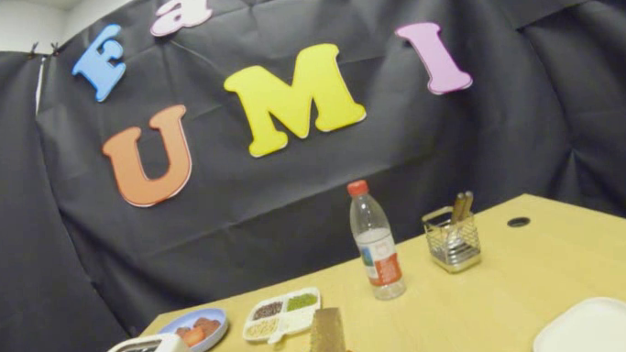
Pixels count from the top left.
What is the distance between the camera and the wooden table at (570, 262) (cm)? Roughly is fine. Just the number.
31
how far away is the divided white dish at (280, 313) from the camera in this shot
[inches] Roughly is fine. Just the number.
20
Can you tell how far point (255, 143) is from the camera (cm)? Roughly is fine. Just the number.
84
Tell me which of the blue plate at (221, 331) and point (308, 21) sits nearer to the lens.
blue plate at (221, 331)
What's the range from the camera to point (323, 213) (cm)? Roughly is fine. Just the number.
83
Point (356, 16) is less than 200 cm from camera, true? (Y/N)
Y.
